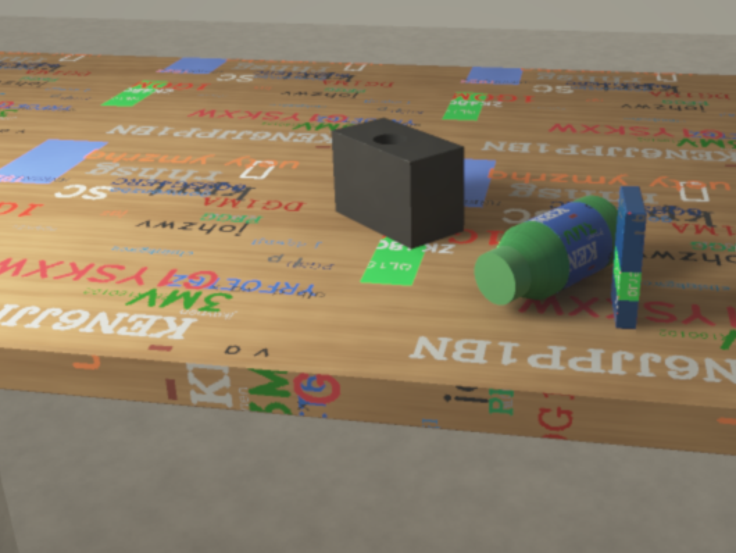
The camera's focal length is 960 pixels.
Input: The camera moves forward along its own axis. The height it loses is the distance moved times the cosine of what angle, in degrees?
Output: 64°.
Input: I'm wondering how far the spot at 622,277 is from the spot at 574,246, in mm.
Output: 40 millimetres.
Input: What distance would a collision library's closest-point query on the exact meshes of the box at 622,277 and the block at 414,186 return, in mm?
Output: 124 millimetres.
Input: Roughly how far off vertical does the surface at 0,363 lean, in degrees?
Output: 0°.
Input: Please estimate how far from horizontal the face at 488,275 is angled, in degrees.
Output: 90°.
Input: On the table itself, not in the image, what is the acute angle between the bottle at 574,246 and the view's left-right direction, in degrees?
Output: 41°.
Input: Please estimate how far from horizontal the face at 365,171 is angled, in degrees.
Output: 90°.
